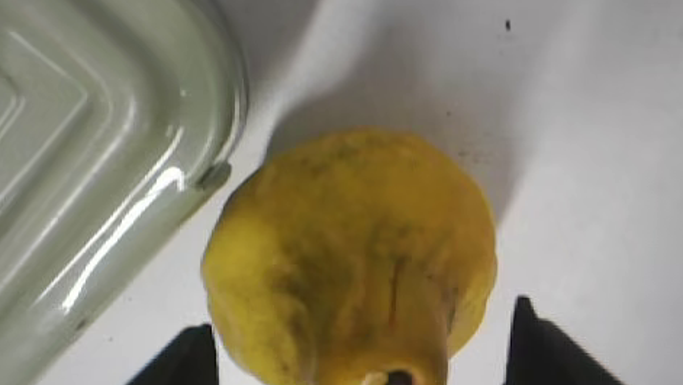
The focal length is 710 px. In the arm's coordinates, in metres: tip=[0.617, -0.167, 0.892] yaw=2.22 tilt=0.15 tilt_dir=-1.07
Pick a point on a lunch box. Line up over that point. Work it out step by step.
Lunch box: at (31, 140)
Going straight down, the gripper lands at: (365, 349)
Gap right in the picture ≈ -0.070 m
Gap up in the picture ≈ 0.028 m
Picture right, in the arm's axes = (cos(yaw), sin(yaw)) = (cos(2.22), sin(2.22)) = (-0.605, 0.797)
Picture up, in the arm's axes = (-sin(yaw), cos(yaw)) = (-0.797, -0.605)
Move = gap right × picture right + gap up × picture up = -0.070 × (-0.605, 0.797) + 0.028 × (-0.797, -0.605) = (0.020, -0.073) m
Target = tip + move = (0.617, -0.167) + (0.020, -0.073) = (0.637, -0.240) m
Distance to move = √(0.020² + (-0.073)²) = 0.076 m
Already lined up (within 0.02 m)? 0.076 ≥ 0.02, so no
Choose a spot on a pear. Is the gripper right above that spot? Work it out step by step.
Pear: at (335, 272)
Going straight down, the gripper lands at: (365, 349)
Gap right in the picture ≈ -0.008 m
Gap up in the picture ≈ 0.005 m
Picture right, in the arm's axes = (cos(yaw), sin(yaw)) = (cos(2.22), sin(2.22)) = (-0.605, 0.797)
Picture up, in the arm's axes = (-sin(yaw), cos(yaw)) = (-0.797, -0.605)
Move = gap right × picture right + gap up × picture up = -0.008 × (-0.605, 0.797) + 0.005 × (-0.797, -0.605) = (0.001, -0.009) m
Target = tip + move = (0.617, -0.167) + (0.001, -0.009) = (0.618, -0.176) m
Distance to move = √(0.001² + (-0.009)²) = 0.009 m
Lined up (within 0.02 m)? 0.009 < 0.02, so yes
